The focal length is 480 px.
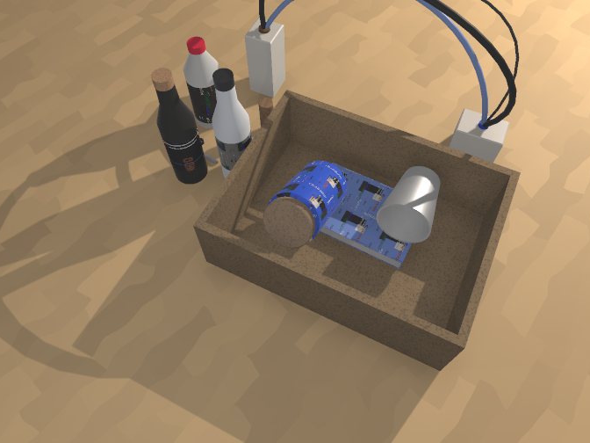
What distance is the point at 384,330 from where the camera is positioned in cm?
67.9

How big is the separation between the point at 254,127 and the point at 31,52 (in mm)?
547

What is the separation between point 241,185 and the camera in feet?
2.536

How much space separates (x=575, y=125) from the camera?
3.087 ft

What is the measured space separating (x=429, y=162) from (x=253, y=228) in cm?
31.4

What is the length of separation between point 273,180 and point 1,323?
0.495m

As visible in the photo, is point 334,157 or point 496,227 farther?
point 334,157

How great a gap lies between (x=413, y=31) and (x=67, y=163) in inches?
30.90

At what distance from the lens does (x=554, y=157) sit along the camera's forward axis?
901mm

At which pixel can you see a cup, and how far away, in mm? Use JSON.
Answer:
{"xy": [415, 197], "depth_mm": 731}

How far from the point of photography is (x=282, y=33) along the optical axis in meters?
0.897

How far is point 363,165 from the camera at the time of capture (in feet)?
2.875

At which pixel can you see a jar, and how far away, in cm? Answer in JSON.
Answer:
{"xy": [305, 204], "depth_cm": 67.0}

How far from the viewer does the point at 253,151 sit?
29.94 inches

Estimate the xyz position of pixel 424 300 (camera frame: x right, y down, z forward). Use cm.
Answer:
(20.4, 12.3, 75.7)

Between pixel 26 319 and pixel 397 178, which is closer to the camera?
pixel 26 319

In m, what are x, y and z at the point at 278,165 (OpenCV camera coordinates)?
(-0.030, -0.103, 0.890)

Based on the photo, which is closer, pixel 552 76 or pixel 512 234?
pixel 512 234

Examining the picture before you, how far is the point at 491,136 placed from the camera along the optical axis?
0.836m

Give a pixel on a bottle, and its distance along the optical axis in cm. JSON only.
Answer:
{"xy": [229, 121], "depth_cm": 73.9}
